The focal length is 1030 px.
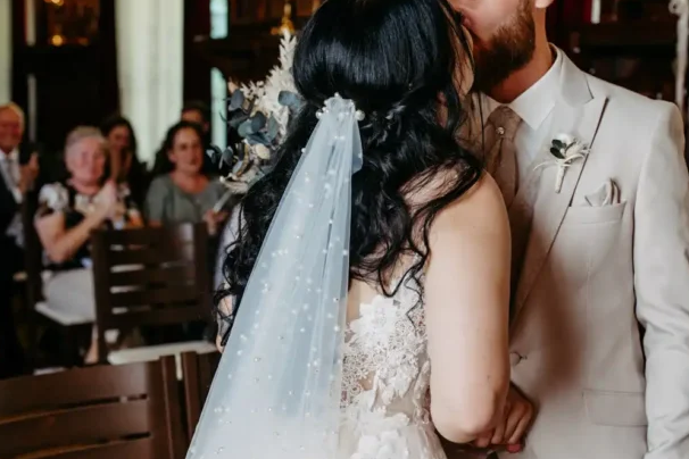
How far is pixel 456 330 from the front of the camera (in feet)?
4.22

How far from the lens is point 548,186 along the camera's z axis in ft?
5.35

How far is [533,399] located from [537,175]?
1.18 ft

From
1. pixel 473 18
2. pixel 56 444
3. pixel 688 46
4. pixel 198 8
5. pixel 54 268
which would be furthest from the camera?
pixel 198 8

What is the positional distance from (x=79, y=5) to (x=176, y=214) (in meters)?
5.99

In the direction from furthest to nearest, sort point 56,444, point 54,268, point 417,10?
point 54,268
point 56,444
point 417,10

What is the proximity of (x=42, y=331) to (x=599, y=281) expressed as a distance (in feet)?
17.0

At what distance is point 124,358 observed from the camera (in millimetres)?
3961

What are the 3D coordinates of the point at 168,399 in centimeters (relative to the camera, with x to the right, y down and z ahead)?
(-35, 34, 212)

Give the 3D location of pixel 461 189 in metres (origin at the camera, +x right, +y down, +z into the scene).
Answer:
(0.15, -0.05, 1.33)

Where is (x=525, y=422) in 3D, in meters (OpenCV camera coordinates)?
(0.28, 0.30, 1.58)

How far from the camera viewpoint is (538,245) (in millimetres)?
1620

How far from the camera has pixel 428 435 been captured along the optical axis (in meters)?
1.52

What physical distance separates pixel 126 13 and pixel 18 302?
2812mm

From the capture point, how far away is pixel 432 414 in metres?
1.35

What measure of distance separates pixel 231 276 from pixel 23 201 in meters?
3.85

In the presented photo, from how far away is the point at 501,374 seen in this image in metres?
1.31

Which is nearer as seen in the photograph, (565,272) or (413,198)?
(413,198)

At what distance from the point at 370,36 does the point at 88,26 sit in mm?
9619

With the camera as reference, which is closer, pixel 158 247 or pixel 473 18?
pixel 473 18

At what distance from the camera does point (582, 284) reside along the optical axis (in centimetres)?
162

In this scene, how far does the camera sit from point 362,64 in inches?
53.5

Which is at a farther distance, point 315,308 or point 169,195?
point 169,195
